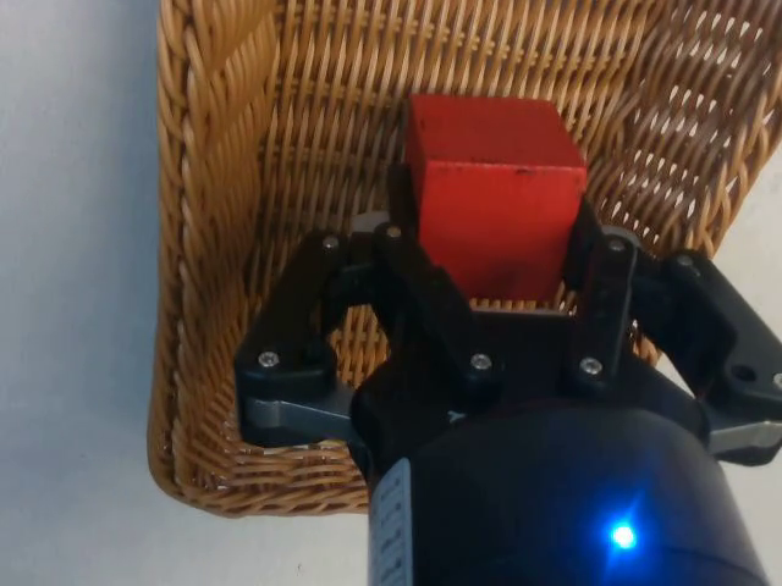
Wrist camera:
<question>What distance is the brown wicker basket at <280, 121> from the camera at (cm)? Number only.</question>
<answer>26.6</answer>
